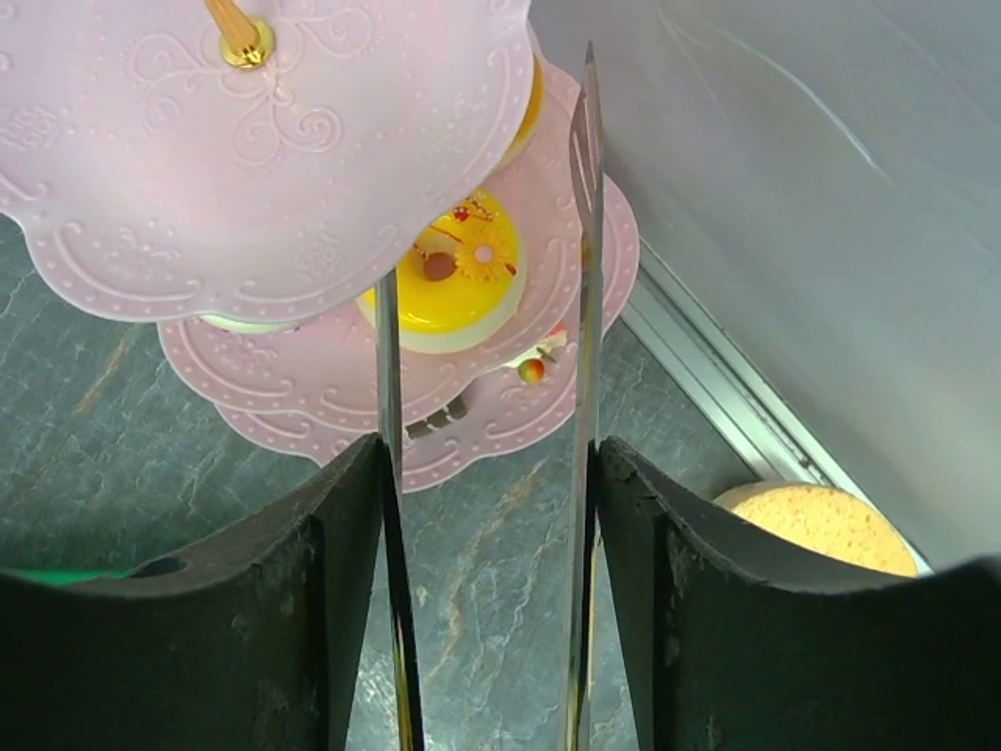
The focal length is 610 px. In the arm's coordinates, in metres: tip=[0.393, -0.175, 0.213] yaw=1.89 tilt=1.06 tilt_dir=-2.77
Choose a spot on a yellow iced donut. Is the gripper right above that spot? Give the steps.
Yellow iced donut: at (460, 277)
Spot straight below the gripper: (526, 468)
Error right in the image: about -0.017 m
Error up in the image: about 0.067 m
Image right, in the arm's axes = (cos(yaw), sin(yaw)) = (cos(1.89), sin(1.89)) = (-0.314, 0.949)
Image up, in the arm's axes = (-sin(yaw), cos(yaw)) = (-0.949, -0.314)
Move = error right * image right + error up * image up = -0.017 * (-0.314, 0.949) + 0.067 * (-0.949, -0.314) = (-0.058, -0.037) m
Goal = tip + move = (0.393, -0.175) + (-0.058, -0.037) = (0.335, -0.212) m
Distance to move = sqrt((-0.058)^2 + (-0.037)^2) = 0.069 m
Lined up (within 0.02 m)? 0.069 >= 0.02, so no
